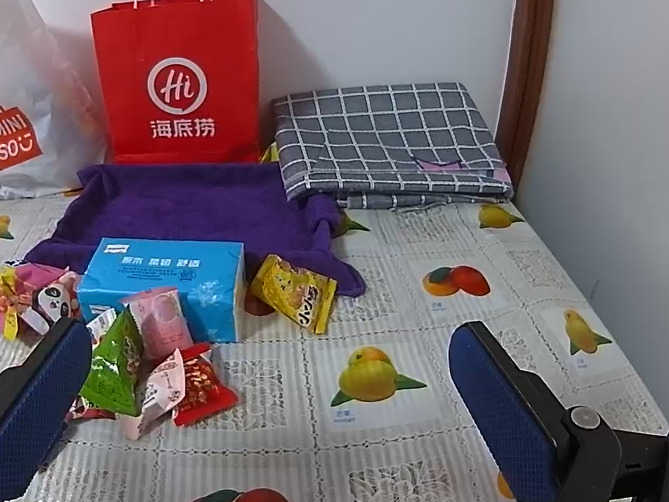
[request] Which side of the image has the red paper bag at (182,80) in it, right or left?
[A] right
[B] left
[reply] B
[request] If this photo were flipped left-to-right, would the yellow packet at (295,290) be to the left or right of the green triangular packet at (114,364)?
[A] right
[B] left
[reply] B
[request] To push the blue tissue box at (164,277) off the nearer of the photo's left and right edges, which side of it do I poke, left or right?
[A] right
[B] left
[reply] A
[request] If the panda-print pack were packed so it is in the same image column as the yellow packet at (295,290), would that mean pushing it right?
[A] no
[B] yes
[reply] B
